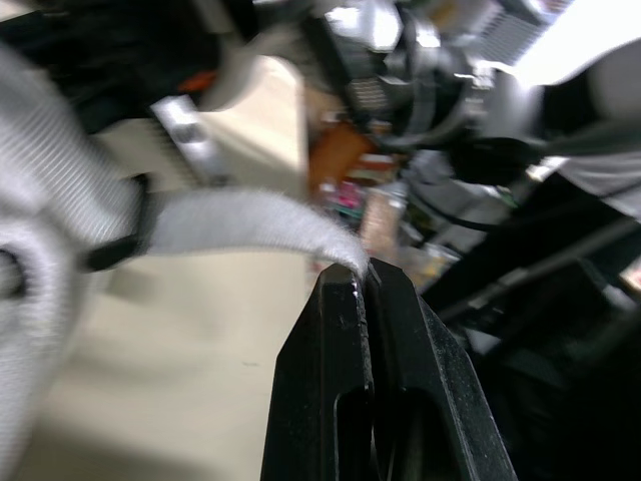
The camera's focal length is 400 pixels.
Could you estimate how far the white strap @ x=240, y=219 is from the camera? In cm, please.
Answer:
7.8 cm.
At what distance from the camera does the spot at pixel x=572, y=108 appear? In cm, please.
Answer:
23.5 cm.
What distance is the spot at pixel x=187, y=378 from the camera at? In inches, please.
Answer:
5.5 in.
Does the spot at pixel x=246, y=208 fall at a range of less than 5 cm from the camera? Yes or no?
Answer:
No.
